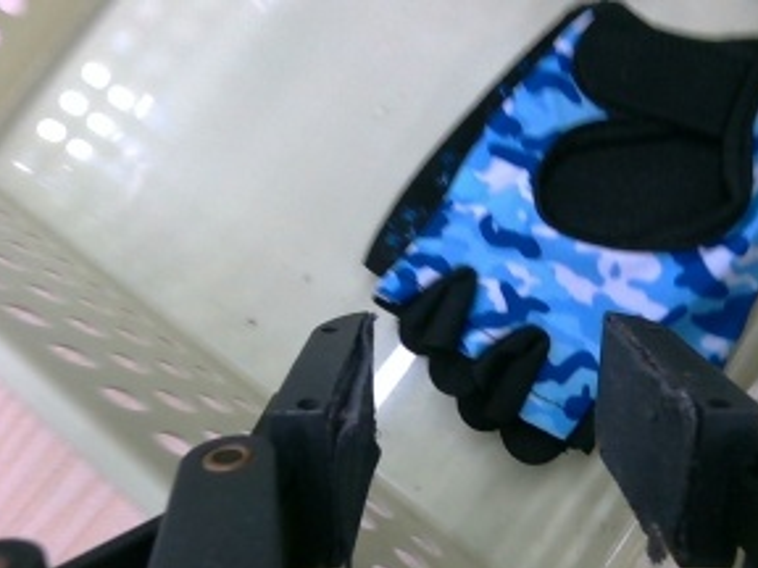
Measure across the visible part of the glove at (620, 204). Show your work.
Actual size ≈ 9.1 cm
Edges: (495, 90), (746, 319)
Apparent size = sqrt((746 - 495)^2 + (319 - 90)^2) = 340 px
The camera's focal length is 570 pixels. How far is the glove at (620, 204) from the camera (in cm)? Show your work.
Distance = focal length * actual size / apparent size = 570 * 9.1 / 340 = 15.3 cm
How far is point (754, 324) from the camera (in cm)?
15.6
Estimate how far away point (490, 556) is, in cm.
15.5
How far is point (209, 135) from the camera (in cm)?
20.0
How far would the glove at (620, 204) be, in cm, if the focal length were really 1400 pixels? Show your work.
Distance = focal length * actual size / apparent size = 1400 * 9.1 / 340 = 37.5 cm
